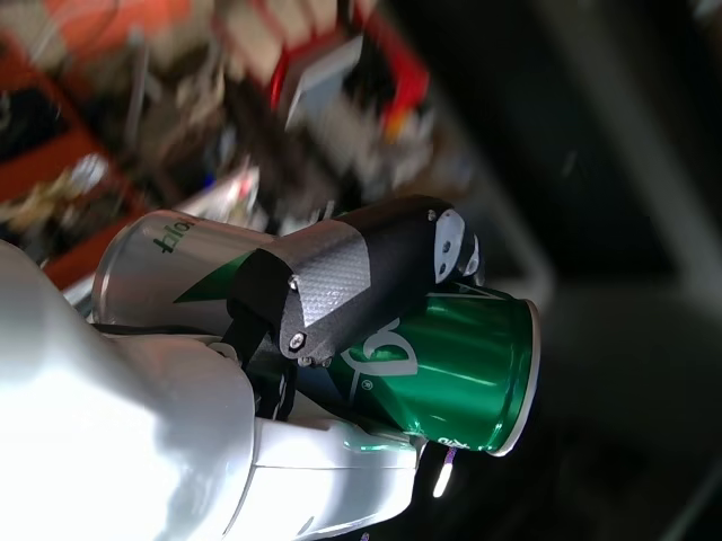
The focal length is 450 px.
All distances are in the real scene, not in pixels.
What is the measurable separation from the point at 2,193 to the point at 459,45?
2.597 m

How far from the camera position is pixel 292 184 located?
221.1cm

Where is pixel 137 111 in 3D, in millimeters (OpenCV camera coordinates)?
(-985, -705, 1910)

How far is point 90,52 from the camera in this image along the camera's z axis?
1.627 meters

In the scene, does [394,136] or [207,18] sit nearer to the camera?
[207,18]

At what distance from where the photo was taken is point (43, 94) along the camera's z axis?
3.992ft

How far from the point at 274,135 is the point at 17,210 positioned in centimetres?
113.8

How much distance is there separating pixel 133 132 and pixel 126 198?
636 millimetres

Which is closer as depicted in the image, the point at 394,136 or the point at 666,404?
the point at 666,404

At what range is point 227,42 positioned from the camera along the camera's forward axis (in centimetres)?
214.5

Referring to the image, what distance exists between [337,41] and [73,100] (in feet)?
3.714

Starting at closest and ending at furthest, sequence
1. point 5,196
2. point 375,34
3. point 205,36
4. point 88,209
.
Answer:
point 5,196 → point 88,209 → point 375,34 → point 205,36

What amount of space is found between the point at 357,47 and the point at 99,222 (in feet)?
3.662

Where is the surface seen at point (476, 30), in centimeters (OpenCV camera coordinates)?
(67.7, -146.2, 265.5)

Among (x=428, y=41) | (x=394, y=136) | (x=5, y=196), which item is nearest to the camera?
(x=5, y=196)

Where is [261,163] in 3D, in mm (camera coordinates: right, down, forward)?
(-499, -529, 2148)

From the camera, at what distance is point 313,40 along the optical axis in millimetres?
1633

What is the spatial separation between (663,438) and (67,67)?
3.034 m

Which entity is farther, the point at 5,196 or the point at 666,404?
the point at 666,404

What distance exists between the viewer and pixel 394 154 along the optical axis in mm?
3704

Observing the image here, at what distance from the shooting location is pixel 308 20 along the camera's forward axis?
2380 millimetres

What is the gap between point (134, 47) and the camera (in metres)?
1.775

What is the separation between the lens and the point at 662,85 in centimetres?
196.4
